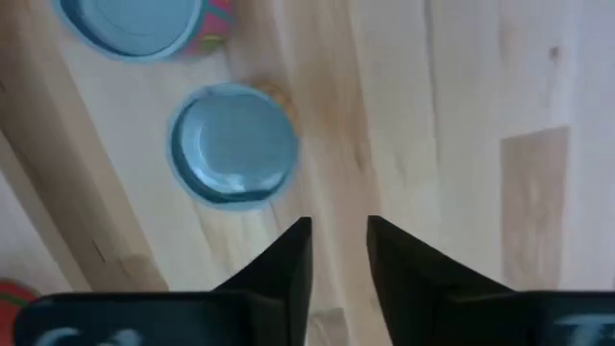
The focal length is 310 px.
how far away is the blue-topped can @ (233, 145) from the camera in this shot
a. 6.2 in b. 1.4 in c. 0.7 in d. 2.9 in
a
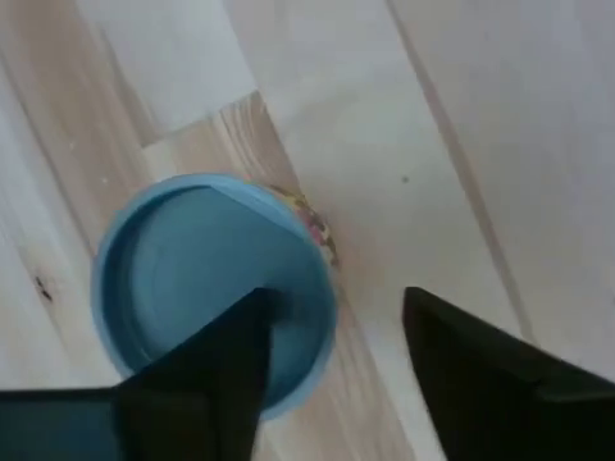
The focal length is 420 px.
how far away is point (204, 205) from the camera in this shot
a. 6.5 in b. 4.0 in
b
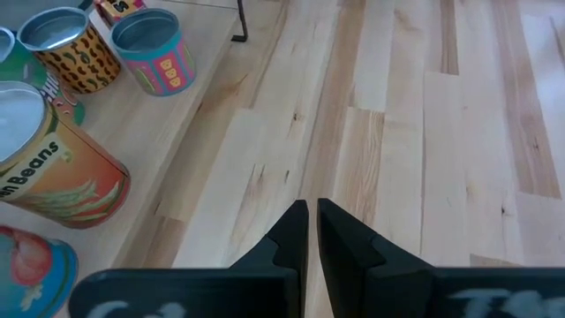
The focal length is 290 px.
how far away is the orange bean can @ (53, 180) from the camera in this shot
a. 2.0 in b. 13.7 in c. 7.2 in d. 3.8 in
c
